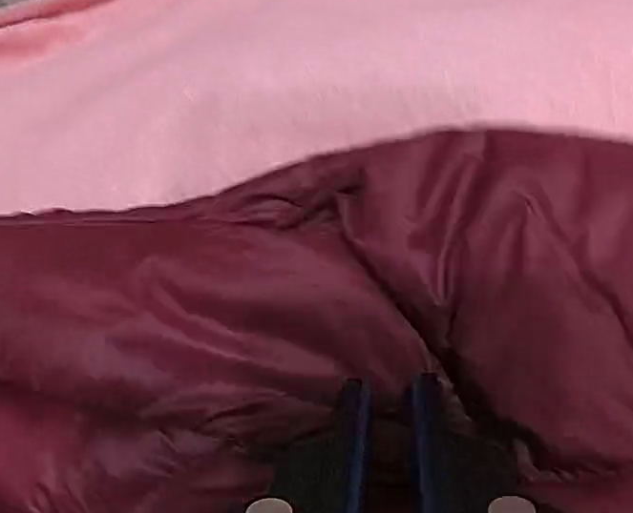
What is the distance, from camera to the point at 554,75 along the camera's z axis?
0.157 meters

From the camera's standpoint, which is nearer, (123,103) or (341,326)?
(341,326)

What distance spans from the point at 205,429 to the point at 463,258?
64 millimetres

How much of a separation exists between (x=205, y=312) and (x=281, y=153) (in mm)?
65

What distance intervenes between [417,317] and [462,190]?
28mm

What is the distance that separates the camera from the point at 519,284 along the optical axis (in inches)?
4.20

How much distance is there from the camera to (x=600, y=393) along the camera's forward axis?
93 mm

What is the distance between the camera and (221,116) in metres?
0.189

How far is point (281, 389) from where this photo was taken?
0.386 ft

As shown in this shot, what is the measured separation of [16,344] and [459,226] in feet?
0.366

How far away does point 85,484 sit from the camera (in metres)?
0.128

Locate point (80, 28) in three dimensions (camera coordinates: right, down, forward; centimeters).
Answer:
(-12.5, -11.6, 27.3)

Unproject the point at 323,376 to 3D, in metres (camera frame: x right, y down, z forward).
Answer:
(0.001, 0.024, 0.116)

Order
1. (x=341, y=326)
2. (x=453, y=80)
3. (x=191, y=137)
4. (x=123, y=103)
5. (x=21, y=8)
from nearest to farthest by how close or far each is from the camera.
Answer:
(x=341, y=326) → (x=453, y=80) → (x=191, y=137) → (x=123, y=103) → (x=21, y=8)

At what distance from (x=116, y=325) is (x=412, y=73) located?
0.110 m

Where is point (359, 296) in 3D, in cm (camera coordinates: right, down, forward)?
(0.8, 0.8, 11.7)

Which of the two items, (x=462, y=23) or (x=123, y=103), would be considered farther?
(x=123, y=103)

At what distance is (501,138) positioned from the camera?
126 mm

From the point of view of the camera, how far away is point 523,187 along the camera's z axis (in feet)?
0.378

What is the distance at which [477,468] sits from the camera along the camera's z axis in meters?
0.084

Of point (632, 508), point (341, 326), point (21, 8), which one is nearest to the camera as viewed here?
point (632, 508)

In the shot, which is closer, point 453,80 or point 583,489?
point 583,489

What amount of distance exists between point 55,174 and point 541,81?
0.174 m
